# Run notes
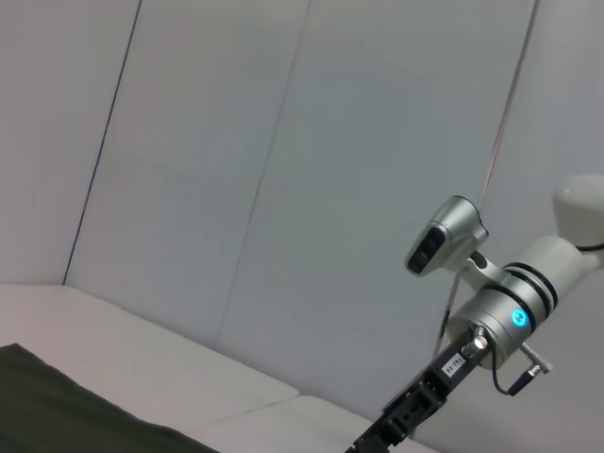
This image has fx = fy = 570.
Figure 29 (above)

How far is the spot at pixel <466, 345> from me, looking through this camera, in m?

0.523 m.

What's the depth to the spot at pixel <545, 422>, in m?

0.811 m.

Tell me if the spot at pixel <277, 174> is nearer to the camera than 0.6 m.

No.

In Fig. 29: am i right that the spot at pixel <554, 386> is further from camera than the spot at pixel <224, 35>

No.

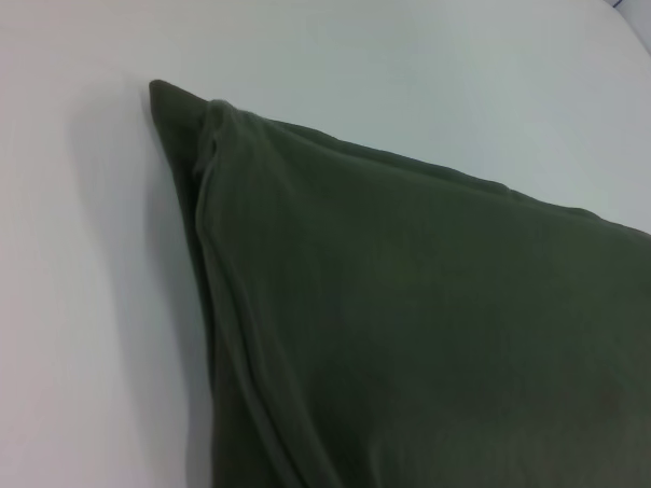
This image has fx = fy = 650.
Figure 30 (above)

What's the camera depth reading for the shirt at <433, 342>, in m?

0.297 m.

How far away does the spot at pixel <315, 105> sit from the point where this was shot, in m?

0.360 m.

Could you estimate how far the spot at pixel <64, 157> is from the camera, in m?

0.238 m.

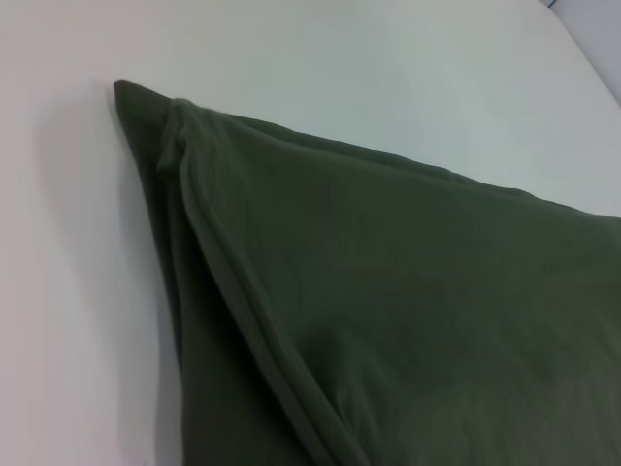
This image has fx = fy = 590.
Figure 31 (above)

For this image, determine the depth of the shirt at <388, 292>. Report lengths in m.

0.307 m.

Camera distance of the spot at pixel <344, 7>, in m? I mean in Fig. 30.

0.454 m.

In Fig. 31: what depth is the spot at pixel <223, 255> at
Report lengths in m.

0.241 m.

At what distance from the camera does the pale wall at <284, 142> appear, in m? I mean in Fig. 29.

1.030 m.

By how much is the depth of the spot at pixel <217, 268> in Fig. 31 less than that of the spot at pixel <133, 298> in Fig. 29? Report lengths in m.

0.904 m.

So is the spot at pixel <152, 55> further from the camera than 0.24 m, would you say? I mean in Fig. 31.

Yes.

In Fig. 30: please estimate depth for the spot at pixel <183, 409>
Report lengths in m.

0.207 m.

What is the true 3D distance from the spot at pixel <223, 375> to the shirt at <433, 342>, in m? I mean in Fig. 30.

0.112 m.

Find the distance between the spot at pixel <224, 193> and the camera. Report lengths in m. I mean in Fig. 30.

0.271 m.

